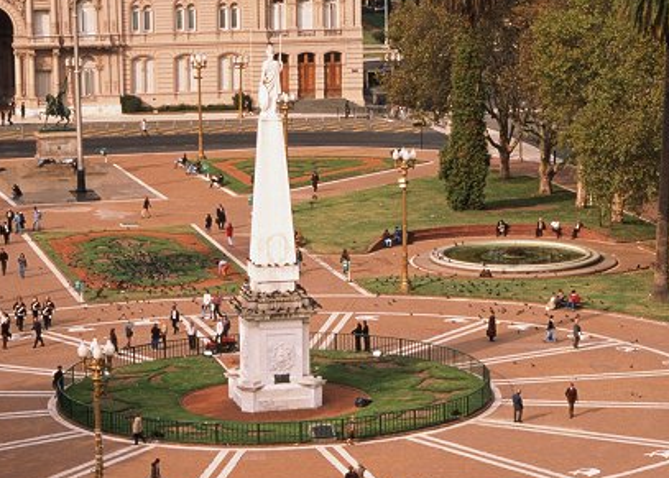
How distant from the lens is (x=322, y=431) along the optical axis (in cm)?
7507

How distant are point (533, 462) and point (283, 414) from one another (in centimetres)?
999

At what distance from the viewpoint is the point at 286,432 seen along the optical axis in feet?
247

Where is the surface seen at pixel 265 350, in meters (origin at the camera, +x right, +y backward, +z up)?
(-2.45, -77.97, -3.96)

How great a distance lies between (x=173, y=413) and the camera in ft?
256

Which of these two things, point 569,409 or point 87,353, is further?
point 569,409

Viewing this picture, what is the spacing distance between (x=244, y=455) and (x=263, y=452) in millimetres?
772

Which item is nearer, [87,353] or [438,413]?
[87,353]

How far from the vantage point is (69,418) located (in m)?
78.4

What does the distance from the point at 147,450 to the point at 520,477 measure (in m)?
12.9

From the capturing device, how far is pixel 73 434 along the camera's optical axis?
76.4 metres

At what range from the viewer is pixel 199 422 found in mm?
76148

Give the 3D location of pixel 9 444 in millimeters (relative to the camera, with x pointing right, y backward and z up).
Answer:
(-11121, -75328, -7025)

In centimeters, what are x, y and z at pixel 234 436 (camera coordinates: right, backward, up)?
(-342, -7497, -673)

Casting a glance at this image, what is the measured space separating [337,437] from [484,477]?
6.49 metres

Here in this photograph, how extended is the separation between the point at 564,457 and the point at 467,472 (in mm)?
3743

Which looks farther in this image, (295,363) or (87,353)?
(295,363)

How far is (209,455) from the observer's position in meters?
73.4

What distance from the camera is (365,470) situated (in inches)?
2815

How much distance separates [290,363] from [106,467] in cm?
892

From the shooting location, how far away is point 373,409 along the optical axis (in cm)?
7816
